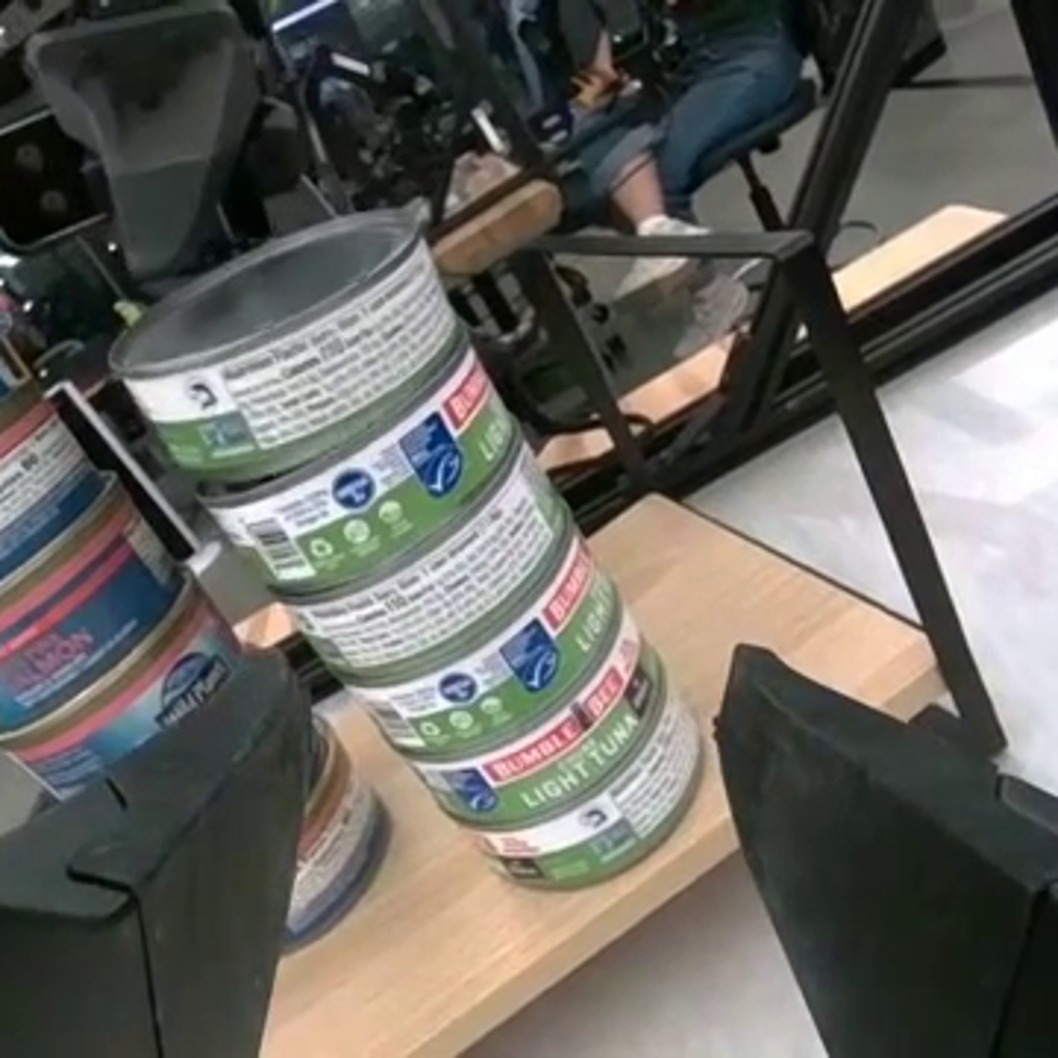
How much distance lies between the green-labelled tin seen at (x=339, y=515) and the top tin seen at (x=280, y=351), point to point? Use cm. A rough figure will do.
Roughly 4 cm
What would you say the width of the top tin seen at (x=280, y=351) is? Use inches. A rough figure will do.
Roughly 3 in
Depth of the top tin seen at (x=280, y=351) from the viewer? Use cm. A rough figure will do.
Roughly 21 cm
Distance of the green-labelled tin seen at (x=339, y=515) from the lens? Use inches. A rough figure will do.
Roughly 9 in
